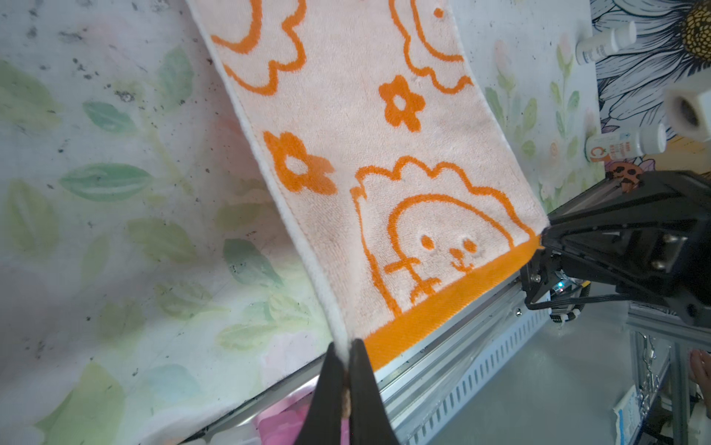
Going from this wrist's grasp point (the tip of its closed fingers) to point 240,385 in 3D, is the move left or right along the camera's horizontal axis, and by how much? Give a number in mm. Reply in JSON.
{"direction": "left", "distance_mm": 71}

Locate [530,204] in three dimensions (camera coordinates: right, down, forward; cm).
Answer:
(15.4, -0.8, 20.9)

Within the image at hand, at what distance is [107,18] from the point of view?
13.6 centimetres

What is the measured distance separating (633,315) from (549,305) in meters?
0.44

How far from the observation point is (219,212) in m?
0.16

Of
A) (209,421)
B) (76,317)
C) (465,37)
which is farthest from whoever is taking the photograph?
(465,37)

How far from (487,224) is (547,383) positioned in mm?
347

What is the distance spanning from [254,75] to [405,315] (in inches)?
6.55

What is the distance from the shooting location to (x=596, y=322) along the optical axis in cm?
46.4

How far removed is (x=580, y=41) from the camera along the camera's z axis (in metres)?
0.42

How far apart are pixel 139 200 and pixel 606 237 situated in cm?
34.3

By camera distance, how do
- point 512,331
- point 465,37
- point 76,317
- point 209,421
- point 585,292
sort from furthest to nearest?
1. point 585,292
2. point 512,331
3. point 465,37
4. point 209,421
5. point 76,317

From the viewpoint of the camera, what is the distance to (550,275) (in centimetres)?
34.7

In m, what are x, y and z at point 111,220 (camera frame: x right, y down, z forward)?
(-0.130, 0.004, 0.138)

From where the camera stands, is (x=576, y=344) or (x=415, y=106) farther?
(x=576, y=344)

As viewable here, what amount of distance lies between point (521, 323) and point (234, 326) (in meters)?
0.36

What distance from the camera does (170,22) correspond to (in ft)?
0.49

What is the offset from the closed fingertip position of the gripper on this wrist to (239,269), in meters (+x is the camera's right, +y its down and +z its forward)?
(-0.072, -0.016, 0.075)

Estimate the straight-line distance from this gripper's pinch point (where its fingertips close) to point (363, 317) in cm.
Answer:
2.7

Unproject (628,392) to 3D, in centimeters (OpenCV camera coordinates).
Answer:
(61.4, 36.2, 54.3)

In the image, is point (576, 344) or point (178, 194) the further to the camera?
point (576, 344)

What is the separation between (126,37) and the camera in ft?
0.46

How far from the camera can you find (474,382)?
11.46 inches

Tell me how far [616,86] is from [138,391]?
2.703 ft

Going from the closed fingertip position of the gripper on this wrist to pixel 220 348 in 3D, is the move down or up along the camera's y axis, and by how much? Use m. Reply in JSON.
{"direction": "down", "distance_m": 0.031}

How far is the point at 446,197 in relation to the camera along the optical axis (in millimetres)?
198
